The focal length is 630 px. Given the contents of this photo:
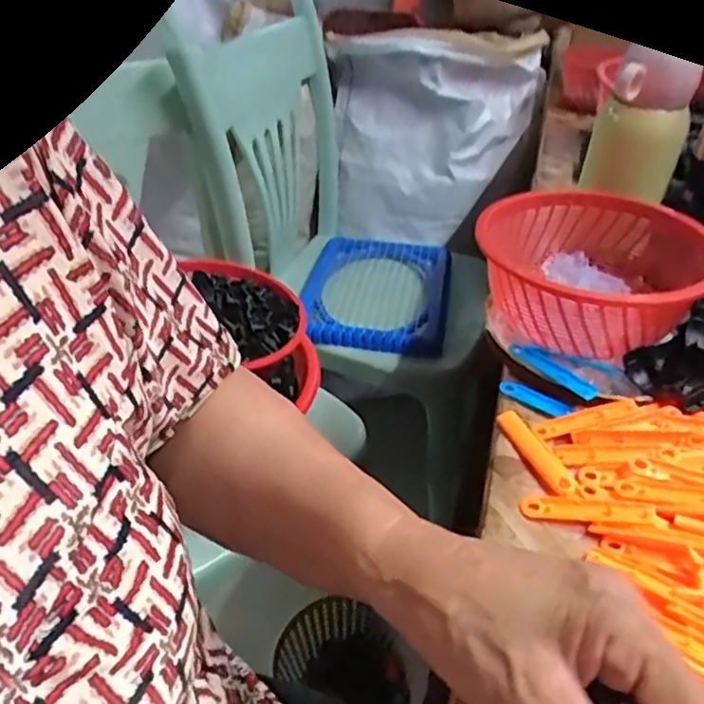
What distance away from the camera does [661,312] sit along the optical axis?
43.1 centimetres

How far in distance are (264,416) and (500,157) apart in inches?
38.05

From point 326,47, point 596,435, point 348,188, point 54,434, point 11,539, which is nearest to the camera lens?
point 11,539

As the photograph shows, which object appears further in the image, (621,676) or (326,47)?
(326,47)

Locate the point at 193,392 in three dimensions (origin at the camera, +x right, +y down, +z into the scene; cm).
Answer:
(-8.7, 2.2, 34.5)

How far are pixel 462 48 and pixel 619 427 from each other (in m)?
0.84

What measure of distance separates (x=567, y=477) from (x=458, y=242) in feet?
3.00

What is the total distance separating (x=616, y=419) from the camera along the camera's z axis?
0.43 meters

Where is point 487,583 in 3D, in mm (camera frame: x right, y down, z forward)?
(50, 85, 233)

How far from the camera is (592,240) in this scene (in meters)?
0.62

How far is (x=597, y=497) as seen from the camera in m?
0.39

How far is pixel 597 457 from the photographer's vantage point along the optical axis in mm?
418

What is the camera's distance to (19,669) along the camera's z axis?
0.589 feet

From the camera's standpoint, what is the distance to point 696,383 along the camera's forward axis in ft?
1.43

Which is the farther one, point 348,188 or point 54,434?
point 348,188

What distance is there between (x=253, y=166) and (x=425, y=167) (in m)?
0.36

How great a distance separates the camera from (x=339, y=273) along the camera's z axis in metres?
1.18

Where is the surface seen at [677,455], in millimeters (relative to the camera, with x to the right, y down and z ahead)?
(207, 66, 401)

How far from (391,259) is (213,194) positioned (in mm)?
430

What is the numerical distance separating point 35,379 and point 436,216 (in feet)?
3.45

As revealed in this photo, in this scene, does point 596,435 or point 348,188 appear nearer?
point 596,435

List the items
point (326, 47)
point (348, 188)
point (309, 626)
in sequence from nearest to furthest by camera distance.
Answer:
point (309, 626), point (326, 47), point (348, 188)

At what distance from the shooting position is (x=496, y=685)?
0.22 meters
